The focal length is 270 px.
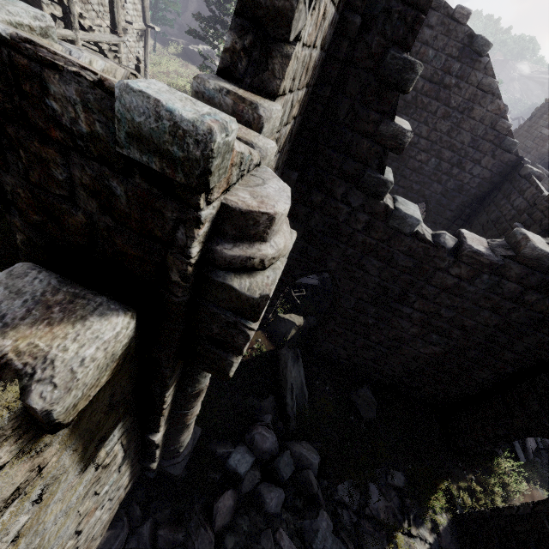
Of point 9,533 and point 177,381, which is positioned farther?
point 177,381

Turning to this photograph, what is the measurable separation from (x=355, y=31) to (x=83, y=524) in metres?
7.98

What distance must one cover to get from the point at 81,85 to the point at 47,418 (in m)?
1.53

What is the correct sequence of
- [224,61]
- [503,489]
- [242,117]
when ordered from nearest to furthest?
1. [242,117]
2. [224,61]
3. [503,489]

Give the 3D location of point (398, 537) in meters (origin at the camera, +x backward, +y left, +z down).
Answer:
(-7.34, -3.32, 7.03)

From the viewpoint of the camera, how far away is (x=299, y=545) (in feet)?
20.1

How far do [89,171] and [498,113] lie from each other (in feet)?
53.0

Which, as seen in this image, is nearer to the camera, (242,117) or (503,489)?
(242,117)

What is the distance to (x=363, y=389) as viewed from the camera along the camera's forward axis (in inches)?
377

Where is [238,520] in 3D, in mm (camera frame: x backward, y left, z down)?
(-5953, 791, 5330)

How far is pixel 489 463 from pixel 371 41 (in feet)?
41.1

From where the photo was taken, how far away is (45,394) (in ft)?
4.09

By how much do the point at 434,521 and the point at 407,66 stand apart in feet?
37.6

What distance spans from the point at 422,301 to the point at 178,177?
7.81m

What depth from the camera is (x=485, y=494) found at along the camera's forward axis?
339 inches

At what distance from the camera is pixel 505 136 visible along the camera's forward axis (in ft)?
40.0

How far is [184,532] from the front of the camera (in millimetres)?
5531

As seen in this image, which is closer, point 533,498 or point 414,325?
point 414,325

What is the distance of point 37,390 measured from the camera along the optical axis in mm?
1245

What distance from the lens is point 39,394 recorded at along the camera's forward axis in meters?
1.24

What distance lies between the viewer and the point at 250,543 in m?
5.71

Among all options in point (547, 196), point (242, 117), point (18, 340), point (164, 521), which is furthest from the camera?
point (547, 196)

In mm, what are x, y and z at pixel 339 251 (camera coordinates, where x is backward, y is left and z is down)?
(-7281, -1718, -603)
